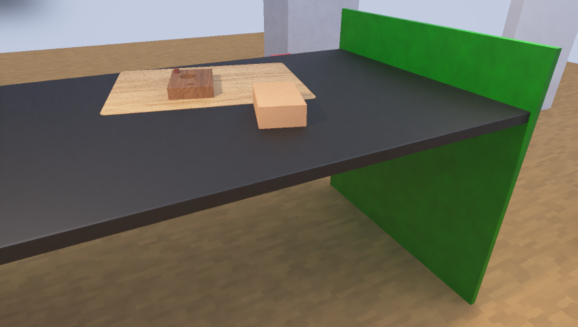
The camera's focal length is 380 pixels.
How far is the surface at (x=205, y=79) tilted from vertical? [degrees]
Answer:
90°
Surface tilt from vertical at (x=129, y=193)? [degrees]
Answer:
90°
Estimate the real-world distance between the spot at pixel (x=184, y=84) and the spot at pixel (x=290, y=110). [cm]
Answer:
35.3 cm
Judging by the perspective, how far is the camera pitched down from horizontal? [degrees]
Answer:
28°
